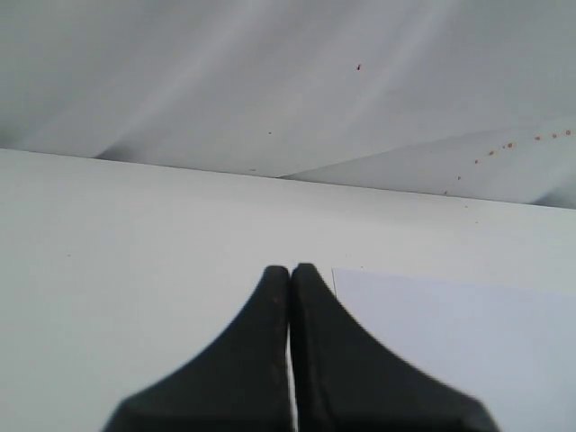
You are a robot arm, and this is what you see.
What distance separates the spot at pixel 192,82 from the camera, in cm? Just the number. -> 64.8
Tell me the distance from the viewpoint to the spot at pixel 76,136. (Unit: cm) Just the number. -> 69.9
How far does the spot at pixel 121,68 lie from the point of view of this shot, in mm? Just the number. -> 638
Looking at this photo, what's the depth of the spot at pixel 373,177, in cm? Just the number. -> 73.5
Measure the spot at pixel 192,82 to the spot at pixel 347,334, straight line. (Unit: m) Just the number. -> 0.617
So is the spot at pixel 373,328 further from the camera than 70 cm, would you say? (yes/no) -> no
